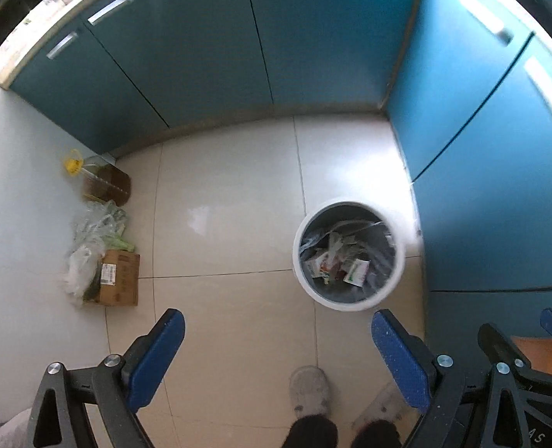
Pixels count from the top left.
Locate an oil bottle and estimate the distance from the camera (inches). If it isn't there, say "None". x=107, y=181, 29 inches
Find a white round trash bin. Give the pixel, then the depth in inches. If it isn't there, say "None". x=400, y=266, 18 inches
